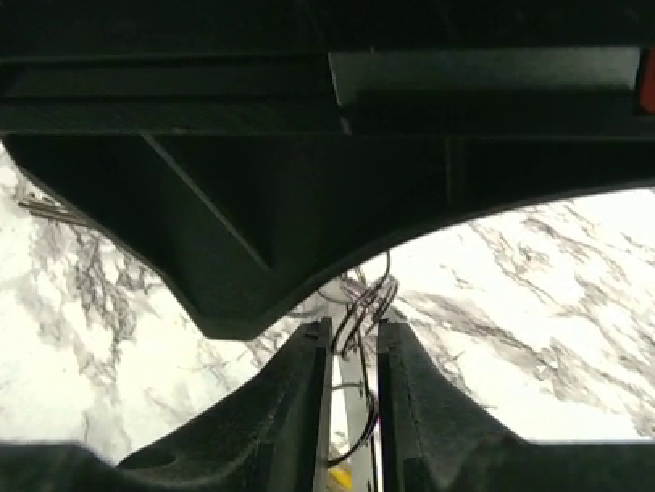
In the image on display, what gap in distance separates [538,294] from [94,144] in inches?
13.92

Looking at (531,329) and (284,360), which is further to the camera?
(531,329)

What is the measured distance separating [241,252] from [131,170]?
25mm

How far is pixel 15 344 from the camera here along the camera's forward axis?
1.096 ft

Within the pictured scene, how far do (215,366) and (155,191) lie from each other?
23.9cm

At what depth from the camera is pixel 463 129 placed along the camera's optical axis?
0.201ft

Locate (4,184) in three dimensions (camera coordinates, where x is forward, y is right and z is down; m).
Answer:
(0.430, -0.210, -0.040)

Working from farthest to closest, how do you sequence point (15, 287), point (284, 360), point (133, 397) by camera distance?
point (15, 287) > point (133, 397) > point (284, 360)

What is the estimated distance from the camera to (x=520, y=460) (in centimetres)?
3.3

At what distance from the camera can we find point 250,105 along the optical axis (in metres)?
0.072

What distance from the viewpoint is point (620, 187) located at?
72 millimetres

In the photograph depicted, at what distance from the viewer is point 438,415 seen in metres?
0.087

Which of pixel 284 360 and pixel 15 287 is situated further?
pixel 15 287

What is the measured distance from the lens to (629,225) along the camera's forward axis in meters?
0.474

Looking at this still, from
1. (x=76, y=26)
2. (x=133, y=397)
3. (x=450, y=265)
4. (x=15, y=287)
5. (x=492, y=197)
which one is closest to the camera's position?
(x=76, y=26)

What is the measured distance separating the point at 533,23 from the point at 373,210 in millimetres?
55

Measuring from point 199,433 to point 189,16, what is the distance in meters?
0.053

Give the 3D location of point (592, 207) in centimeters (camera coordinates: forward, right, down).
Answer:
(48.9, 21.2, -3.1)

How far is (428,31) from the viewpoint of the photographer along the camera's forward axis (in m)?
0.052

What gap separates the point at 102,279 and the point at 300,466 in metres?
0.289

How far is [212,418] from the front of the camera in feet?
0.295

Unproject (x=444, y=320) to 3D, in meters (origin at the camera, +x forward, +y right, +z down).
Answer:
(0.378, 0.071, 0.045)

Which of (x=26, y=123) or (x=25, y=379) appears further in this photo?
(x=25, y=379)
